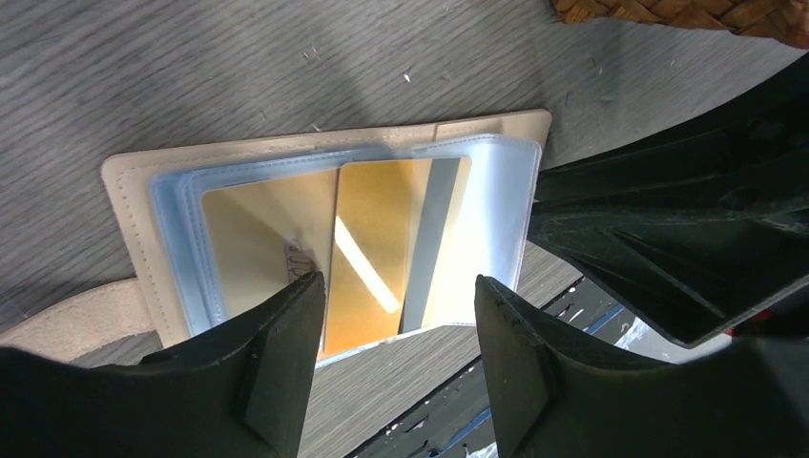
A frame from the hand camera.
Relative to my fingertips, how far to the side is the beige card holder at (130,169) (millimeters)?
left 73
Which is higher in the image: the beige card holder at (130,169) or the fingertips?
the beige card holder at (130,169)
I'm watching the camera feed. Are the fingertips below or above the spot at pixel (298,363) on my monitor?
above
